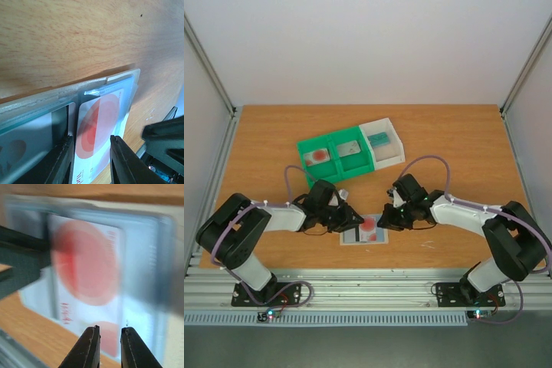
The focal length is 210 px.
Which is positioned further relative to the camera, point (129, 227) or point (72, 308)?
point (72, 308)

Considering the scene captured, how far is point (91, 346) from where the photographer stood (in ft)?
0.250

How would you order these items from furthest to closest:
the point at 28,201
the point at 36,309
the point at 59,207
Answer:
the point at 36,309, the point at 28,201, the point at 59,207

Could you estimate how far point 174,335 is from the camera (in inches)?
4.25

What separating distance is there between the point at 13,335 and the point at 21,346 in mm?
32

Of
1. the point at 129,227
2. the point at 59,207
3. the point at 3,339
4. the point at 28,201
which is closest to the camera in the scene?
the point at 129,227

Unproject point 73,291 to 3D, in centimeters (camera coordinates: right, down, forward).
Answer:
(-1.2, 1.0, 14.2)

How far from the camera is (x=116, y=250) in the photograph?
0.107m

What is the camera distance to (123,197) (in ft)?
0.340

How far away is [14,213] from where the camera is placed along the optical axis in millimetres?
166

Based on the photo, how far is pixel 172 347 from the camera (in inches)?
4.34

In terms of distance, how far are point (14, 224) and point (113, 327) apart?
0.362 feet

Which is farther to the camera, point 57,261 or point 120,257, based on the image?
point 57,261

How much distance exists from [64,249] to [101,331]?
57 mm

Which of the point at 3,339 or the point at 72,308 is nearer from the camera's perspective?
the point at 72,308

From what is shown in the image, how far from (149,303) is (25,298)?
0.422ft

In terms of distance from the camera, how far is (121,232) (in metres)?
0.102

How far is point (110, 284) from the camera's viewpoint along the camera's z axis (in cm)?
11.9

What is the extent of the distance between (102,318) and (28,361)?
0.193m

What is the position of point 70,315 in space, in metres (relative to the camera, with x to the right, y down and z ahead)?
(-0.015, 0.028, 0.156)

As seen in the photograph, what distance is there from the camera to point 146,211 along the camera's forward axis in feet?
0.314

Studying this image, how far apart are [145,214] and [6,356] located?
0.993 ft

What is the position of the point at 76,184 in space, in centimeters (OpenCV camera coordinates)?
(-0.9, -5.3, 12.1)
